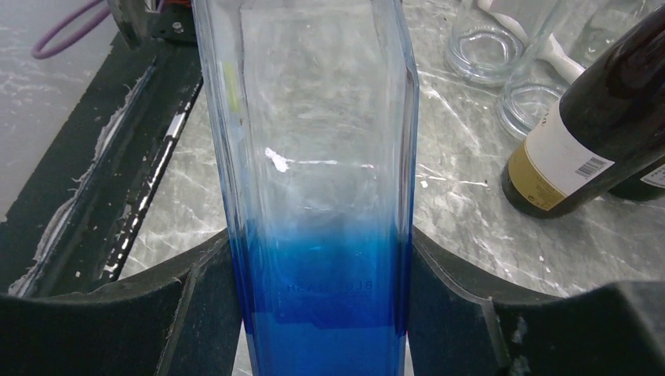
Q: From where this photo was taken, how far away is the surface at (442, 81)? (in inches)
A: 15.7
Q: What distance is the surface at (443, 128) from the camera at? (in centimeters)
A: 36.7
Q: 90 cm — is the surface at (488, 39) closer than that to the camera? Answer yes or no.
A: Yes.
